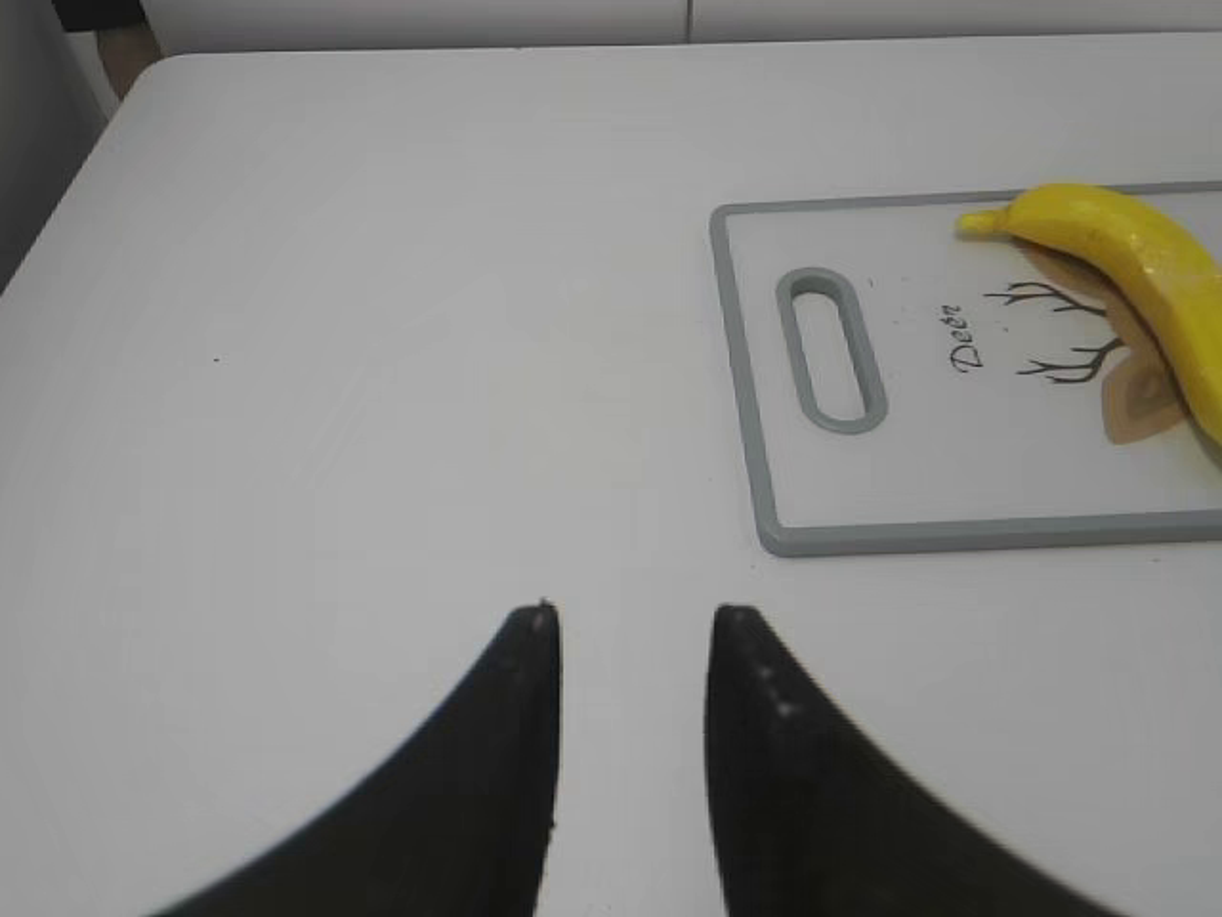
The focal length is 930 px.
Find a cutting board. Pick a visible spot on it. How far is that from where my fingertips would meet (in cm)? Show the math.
Where the fingertips would meet: at (633, 684), depth ≈ 12.0 cm
Cutting board: at (948, 392), depth ≈ 43.5 cm
Ahead = object depth - fingertip depth = 43.5 - 12.0 = 31.5 cm
Right of the fingertips ≈ 15.1 cm
Down from the fingertips ≈ -5.0 cm
Distance = √(ahead² + right² + down²) = √(31.5² + 15.1² + (-5.0)²) = 35.3 cm
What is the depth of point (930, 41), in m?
0.642
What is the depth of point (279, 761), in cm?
33.7
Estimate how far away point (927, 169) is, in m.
0.551
